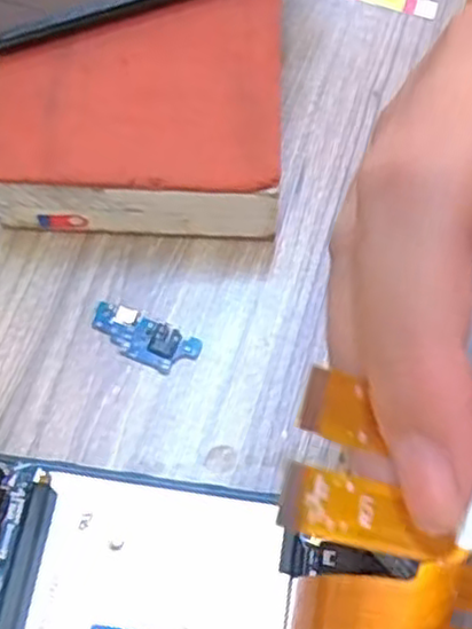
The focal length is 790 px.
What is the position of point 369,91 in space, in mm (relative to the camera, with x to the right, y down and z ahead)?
(62, -104, 364)

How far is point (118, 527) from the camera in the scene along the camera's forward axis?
0.274 meters

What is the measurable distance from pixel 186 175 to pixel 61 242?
66mm

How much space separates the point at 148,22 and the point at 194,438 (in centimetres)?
17.1

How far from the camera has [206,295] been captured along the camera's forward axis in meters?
0.320

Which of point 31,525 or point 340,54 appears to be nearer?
point 31,525

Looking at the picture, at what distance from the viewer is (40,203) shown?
30.9cm

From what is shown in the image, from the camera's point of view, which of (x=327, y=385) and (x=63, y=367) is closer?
(x=327, y=385)

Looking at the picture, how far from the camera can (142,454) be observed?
29.1 centimetres

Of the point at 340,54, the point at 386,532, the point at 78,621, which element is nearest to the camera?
the point at 386,532

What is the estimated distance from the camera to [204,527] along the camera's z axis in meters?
0.274

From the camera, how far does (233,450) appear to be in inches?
11.54

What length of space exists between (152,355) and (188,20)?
14.1cm

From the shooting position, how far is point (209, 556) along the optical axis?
0.270 m

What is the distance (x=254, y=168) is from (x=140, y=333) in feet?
0.256

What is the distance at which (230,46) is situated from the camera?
32.2 centimetres

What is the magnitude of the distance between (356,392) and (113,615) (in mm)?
158

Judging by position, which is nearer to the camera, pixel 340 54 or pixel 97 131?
pixel 97 131

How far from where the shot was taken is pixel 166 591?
0.868ft

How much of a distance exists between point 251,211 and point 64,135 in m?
0.077

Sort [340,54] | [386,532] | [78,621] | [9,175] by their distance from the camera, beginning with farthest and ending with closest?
[340,54] > [9,175] > [78,621] > [386,532]

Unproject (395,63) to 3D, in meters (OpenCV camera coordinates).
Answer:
(0.076, -0.120, 0.373)

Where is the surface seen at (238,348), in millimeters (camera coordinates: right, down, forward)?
(1, 14, 310)
